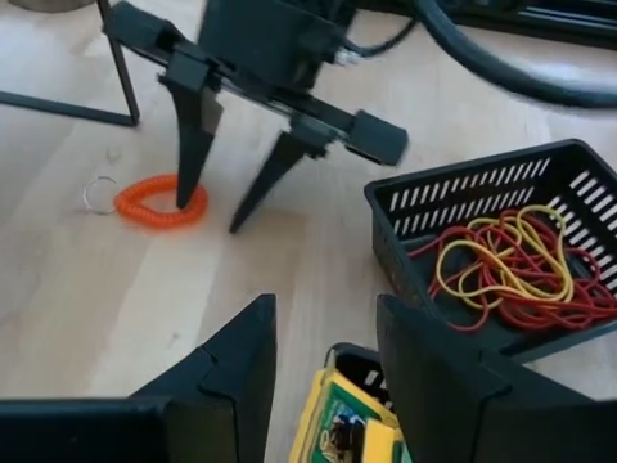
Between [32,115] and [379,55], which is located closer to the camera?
[32,115]

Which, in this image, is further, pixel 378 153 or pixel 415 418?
pixel 378 153

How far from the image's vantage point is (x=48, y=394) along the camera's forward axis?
20.1 centimetres

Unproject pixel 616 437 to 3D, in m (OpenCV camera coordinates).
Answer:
(0.028, 0.019, 0.039)

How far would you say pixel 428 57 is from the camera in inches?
16.08

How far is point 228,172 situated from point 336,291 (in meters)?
0.117

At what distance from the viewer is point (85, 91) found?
33.2 centimetres

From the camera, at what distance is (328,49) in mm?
184

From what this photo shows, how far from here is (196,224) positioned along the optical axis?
270mm

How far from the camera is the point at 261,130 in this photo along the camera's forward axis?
325 mm

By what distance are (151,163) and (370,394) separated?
0.728 feet

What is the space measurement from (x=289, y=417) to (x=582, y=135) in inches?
13.26

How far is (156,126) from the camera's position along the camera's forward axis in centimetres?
31.7

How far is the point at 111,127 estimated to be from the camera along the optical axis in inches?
12.27

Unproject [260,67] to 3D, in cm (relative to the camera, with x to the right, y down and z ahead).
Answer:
(-2.2, -7.5, 18.9)

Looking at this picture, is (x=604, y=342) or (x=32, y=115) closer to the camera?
(x=604, y=342)

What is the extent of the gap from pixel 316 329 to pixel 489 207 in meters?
0.146
